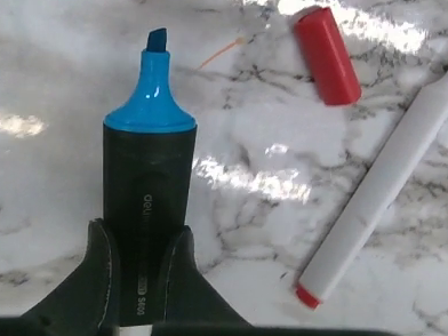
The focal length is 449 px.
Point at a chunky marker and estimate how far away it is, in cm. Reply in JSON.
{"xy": [149, 174], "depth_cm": 12.5}
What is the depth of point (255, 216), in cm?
17.1
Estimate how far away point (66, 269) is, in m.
0.174
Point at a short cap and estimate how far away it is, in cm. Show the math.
Position in the image: (327, 55)
Edge pixels: (308, 8), (343, 104)
Size in pixels = √((343 − 308)² + (104 − 8)²) = 102 px
Real size ≈ 3.3 cm
Distance from the camera = focal length × real size ÷ size in pixels = 449 × 3.3 ÷ 102 = 14.5 cm
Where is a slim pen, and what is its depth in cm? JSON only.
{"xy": [383, 185], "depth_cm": 16.1}
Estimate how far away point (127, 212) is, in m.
0.132
